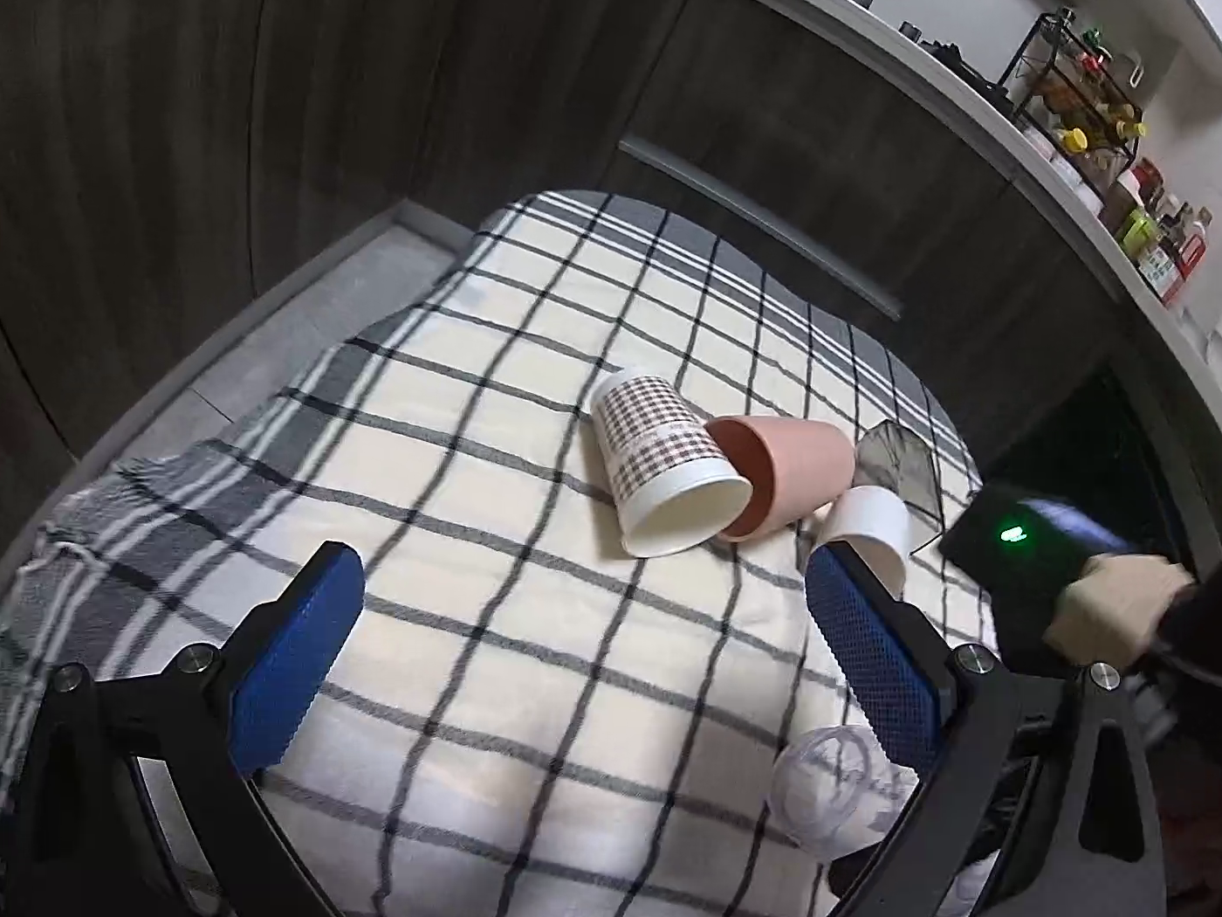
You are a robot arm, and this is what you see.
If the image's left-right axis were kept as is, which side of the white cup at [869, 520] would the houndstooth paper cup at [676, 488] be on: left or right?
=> Left.
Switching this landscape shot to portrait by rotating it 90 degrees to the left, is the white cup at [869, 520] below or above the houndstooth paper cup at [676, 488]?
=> Above.
